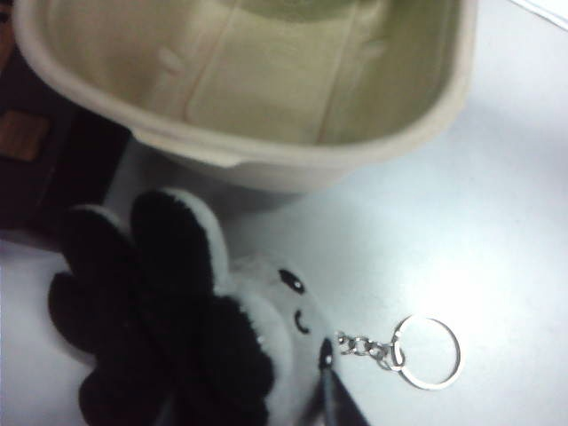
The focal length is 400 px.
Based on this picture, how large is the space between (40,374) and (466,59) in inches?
6.04

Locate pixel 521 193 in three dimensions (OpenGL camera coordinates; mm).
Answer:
(94, 9, -165)

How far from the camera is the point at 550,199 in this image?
16.6 centimetres

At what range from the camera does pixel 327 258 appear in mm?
149

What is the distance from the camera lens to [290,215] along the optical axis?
15.2 cm

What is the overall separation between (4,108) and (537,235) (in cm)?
18.9

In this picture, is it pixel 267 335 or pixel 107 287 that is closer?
pixel 267 335

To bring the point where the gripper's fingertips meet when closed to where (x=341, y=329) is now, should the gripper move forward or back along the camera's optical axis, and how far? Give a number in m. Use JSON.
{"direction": "forward", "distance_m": 0.047}

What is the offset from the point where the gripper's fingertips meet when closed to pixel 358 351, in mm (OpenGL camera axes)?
(33, -10, -45)

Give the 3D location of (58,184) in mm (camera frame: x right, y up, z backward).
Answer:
(-68, 9, -117)

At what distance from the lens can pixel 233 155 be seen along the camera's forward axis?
0.083 metres

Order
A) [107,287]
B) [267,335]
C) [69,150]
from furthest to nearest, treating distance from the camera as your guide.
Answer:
[69,150] > [107,287] > [267,335]

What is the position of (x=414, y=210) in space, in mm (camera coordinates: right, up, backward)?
(48, 1, -158)

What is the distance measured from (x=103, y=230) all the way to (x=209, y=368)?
4.5 cm

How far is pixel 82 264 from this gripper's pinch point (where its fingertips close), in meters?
0.050

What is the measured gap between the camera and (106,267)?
9.8 centimetres

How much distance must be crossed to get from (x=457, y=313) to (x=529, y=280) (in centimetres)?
3.3

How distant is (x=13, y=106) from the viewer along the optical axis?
117 mm

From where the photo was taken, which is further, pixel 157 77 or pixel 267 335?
pixel 157 77

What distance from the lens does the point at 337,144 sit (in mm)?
144

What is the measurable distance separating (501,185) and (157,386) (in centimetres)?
14.7

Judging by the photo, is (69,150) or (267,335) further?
(69,150)

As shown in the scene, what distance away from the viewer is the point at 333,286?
146mm

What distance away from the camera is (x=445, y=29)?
113 mm

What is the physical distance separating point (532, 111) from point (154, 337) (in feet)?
0.581

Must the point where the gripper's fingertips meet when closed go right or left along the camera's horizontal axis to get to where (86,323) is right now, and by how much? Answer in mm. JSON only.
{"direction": "left", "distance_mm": 45}

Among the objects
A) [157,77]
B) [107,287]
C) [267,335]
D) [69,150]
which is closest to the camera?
[267,335]
